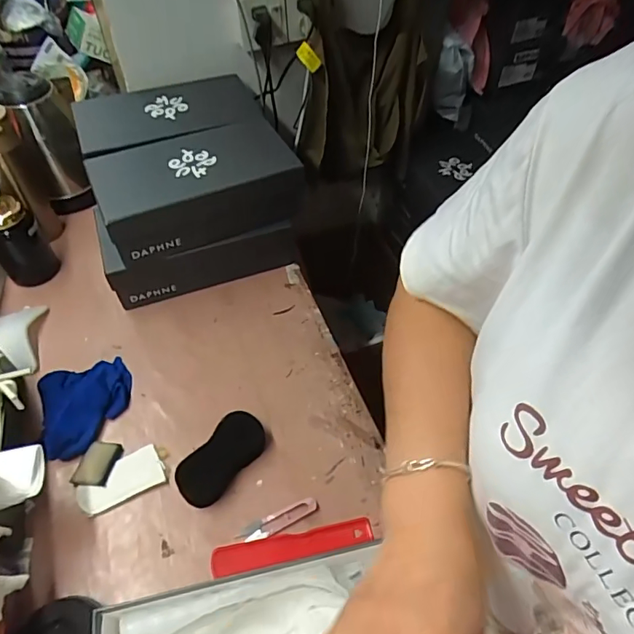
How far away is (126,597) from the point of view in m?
0.565

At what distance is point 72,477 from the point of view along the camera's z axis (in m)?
0.633

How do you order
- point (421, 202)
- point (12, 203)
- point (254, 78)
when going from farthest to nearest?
1. point (421, 202)
2. point (254, 78)
3. point (12, 203)

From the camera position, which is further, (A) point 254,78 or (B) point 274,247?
(A) point 254,78

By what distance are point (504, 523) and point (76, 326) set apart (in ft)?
2.295

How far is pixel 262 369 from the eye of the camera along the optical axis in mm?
744

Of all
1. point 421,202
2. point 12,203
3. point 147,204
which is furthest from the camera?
point 421,202

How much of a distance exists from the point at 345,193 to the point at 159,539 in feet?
2.902

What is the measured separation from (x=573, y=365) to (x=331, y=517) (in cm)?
45.3

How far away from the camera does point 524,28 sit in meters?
1.092

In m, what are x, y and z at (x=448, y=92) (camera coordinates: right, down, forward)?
(0.310, -0.532, 1.142)

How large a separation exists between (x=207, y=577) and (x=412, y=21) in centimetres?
99.9

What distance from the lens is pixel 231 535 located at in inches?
23.73

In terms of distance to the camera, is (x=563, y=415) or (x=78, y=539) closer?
(x=563, y=415)

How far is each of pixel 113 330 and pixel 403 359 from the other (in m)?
0.561

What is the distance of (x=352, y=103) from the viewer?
1.073 meters

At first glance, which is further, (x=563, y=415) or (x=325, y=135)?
(x=325, y=135)

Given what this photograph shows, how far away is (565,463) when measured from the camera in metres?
0.238

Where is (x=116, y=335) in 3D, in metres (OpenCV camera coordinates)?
(-0.313, 0.029, 0.771)

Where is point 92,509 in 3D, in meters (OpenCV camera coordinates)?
(-0.275, 0.236, 0.611)

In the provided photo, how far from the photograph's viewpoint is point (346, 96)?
1.054 meters

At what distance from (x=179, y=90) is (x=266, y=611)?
2.629 feet

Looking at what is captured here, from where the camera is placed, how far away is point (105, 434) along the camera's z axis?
67.2 centimetres
